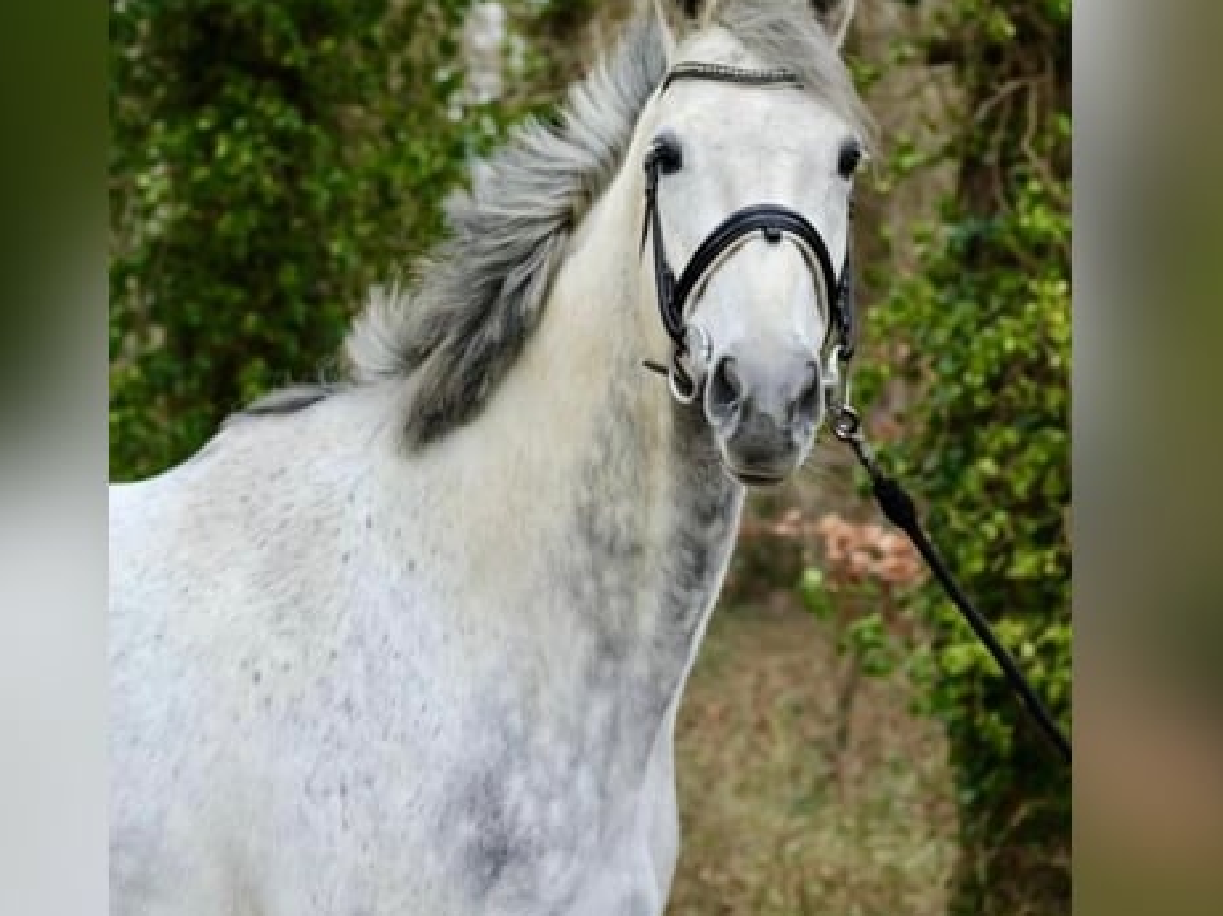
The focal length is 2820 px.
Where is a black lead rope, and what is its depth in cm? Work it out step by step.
Location: (943, 569)
Opposite edges: (836, 410), (1067, 760)
Apparent span = sqrt((1067 - 836)^2 + (760 - 410)^2) = 419 px
Real span ≈ 48.0 cm
Depth = focal length * real span / apparent span = 2820 * 48.0 / 419 = 323.1 cm
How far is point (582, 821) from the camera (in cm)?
338.8
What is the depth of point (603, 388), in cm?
340.3
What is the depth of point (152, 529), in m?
3.734
